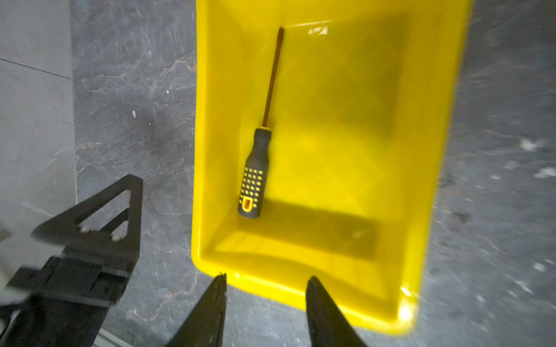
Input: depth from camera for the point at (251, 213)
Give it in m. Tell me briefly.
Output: Seen from the camera, the point at (251, 213) lies at a depth of 0.213m.
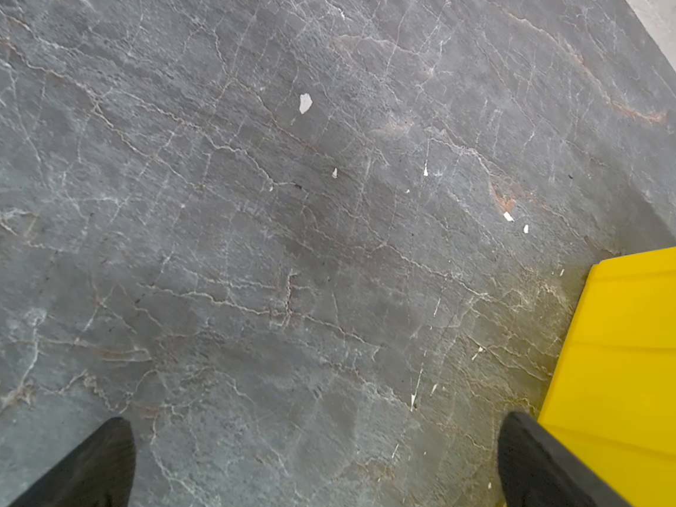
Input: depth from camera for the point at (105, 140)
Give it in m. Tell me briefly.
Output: Seen from the camera, the point at (105, 140) lies at a depth of 0.140m.
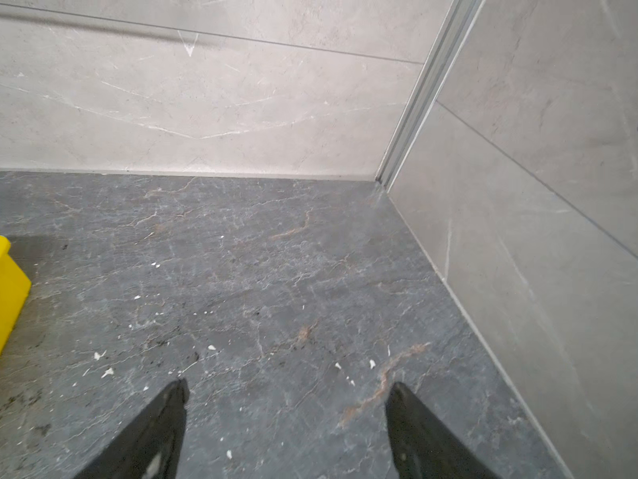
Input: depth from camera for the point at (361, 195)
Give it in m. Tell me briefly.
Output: Seen from the camera, the point at (361, 195) lies at a depth of 0.607m.
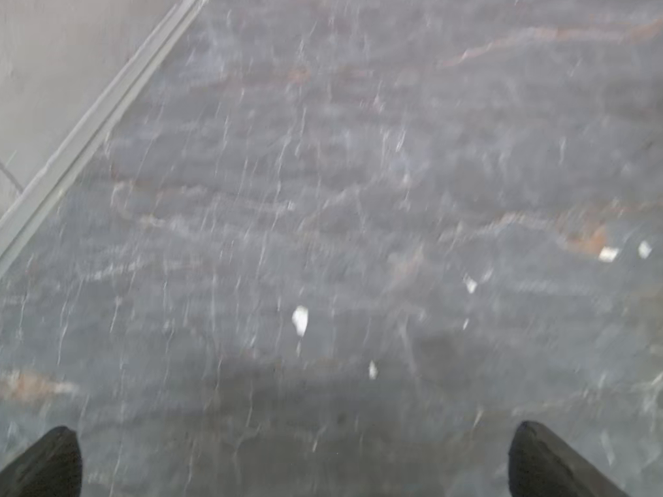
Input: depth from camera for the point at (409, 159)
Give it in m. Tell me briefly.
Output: Seen from the camera, the point at (409, 159) lies at a depth of 0.229m.
